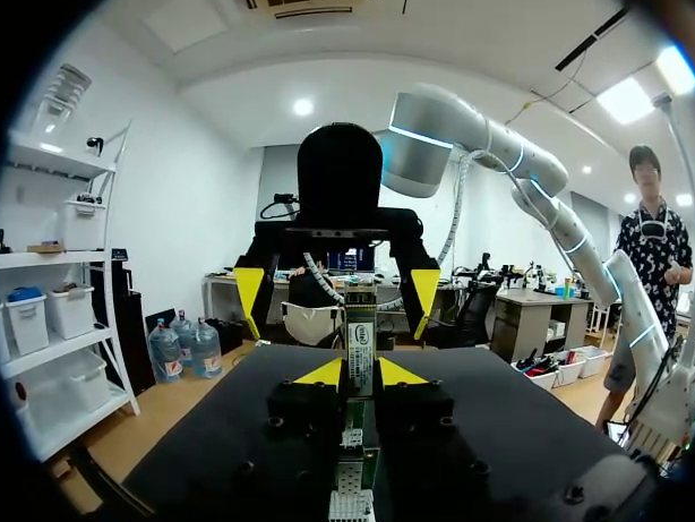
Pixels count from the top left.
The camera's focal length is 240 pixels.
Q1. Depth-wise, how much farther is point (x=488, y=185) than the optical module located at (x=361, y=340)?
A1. about 2.757 meters

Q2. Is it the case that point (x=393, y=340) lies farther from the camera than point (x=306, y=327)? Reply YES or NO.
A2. YES

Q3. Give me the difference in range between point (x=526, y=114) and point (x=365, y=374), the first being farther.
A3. about 1.372 meters

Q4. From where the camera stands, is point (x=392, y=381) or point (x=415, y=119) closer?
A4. point (x=392, y=381)

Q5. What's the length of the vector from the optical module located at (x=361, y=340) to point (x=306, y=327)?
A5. about 1.671 meters

